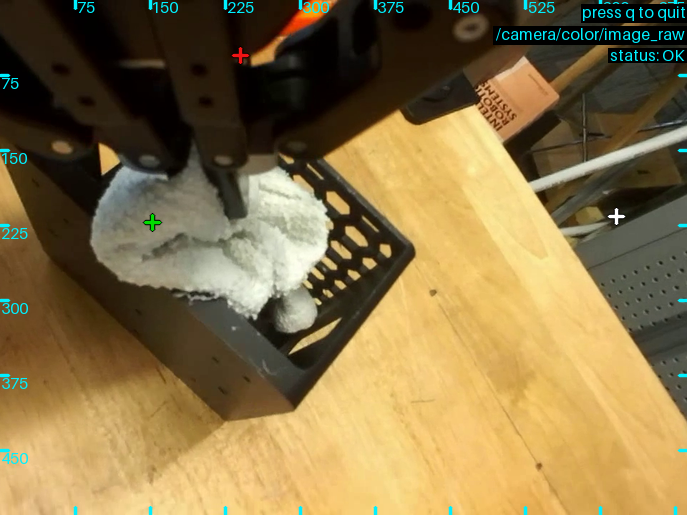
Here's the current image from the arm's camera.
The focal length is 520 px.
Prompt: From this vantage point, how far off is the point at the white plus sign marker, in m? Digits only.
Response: 1.84

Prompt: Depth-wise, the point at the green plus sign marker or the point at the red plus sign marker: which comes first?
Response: point at the red plus sign marker

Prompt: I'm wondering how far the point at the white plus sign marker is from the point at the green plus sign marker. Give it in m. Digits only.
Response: 1.96

